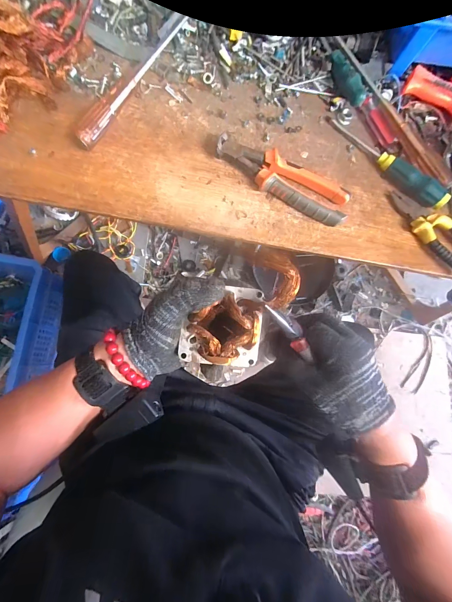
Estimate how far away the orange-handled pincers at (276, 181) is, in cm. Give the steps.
Opposite edges: (217, 140), (345, 215)
Physical span ≈ 20.3 cm
Apparent span = √((345 − 217)² + (215 − 140)²) = 148 px
Focal length ≈ 280 px
Depth = focal length × physical span / apparent span = 280 × 20.3 / 148 = 38.4 cm
